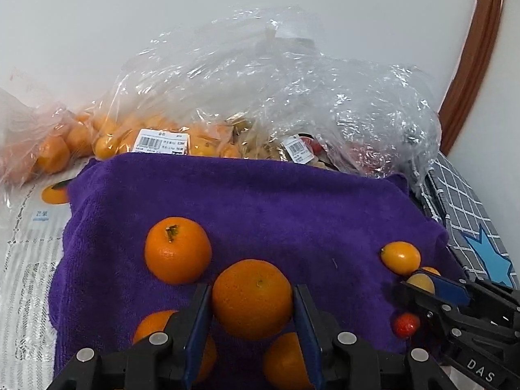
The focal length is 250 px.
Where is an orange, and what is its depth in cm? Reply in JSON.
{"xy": [252, 294], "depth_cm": 10.4}
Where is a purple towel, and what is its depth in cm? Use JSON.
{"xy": [322, 226], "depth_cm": 23.3}
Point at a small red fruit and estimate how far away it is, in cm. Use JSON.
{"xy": [409, 322], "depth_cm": 15.1}
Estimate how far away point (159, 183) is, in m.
0.20
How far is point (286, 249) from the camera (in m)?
0.20
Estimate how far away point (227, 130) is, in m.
0.27
